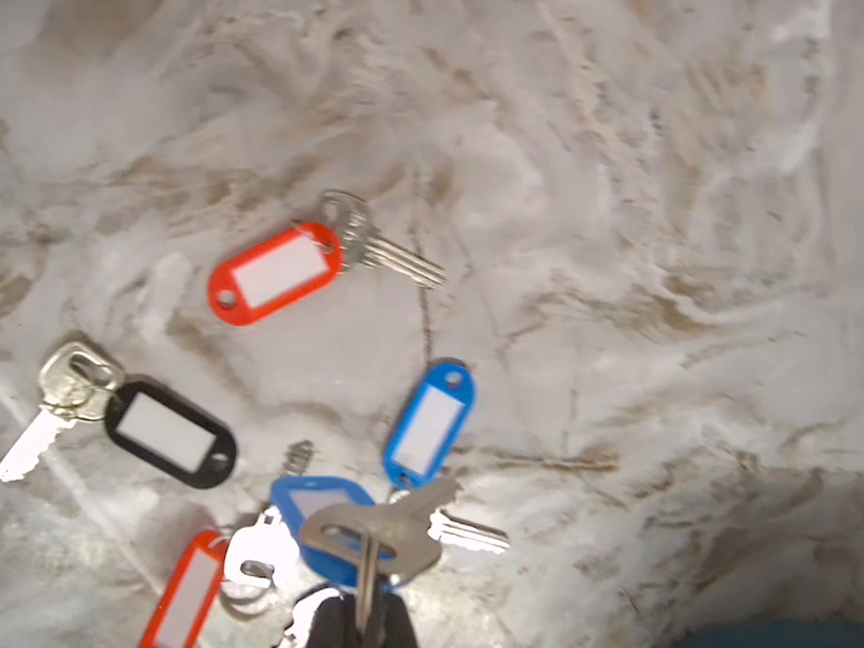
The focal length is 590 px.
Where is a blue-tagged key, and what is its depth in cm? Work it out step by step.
Pixel: (441, 402)
Edge pixels: (397, 487), (461, 363)
Size in the image = √((461 − 397)² + (487 − 363)²) = 140 px
Actual size ≈ 4.9 cm
Distance = focal length × actual size / size in the image = 590 × 4.9 / 140 = 20.6 cm
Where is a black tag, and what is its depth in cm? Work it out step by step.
Pixel: (154, 424)
Edge pixels: (111, 399), (232, 468)
Size in the image = √((232 − 111)² + (468 − 399)²) = 139 px
Actual size ≈ 4.7 cm
Distance = focal length × actual size / size in the image = 590 × 4.7 / 139 = 19.9 cm
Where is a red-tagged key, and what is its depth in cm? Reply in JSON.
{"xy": [189, 596], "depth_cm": 20.3}
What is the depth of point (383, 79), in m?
0.20
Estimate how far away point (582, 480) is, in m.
0.24
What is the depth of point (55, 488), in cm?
20.6
